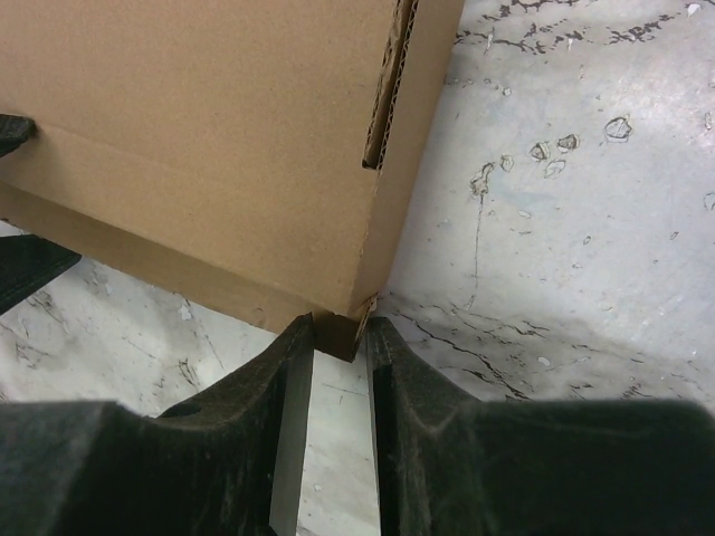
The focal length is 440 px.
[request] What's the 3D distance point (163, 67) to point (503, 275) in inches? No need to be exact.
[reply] 4 in
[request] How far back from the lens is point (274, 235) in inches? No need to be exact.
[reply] 5 in
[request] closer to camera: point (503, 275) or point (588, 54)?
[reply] point (588, 54)
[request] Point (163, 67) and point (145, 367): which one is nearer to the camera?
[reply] point (163, 67)
